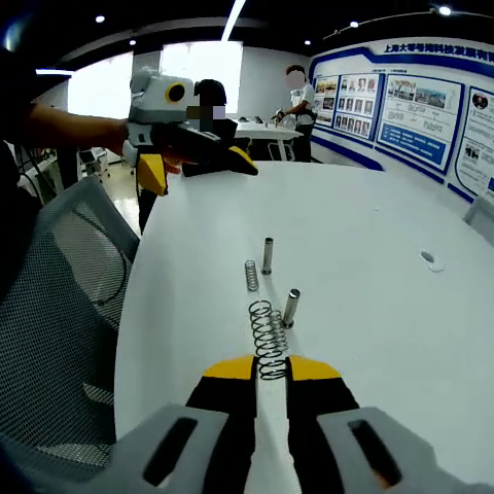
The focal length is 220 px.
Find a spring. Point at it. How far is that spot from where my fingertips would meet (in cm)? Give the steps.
Where the fingertips would meet: pixel (279, 353), depth: about 12.5 cm
Spring: pixel (271, 342), depth: about 23.6 cm
Forward = object depth - fingertip depth = 23.6 - 12.5 = 11.1 cm
Right of the fingertips: about -0.7 cm
Down from the fingertips: about 3.9 cm
Total distance = sqrt(forward^2 + right^2 + down^2) = sqrt(11.1^2 + (-0.7)^2 + 3.9^2) = 11.8 cm
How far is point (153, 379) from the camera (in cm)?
17.7
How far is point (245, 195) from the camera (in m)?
0.559
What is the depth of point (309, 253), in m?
0.379
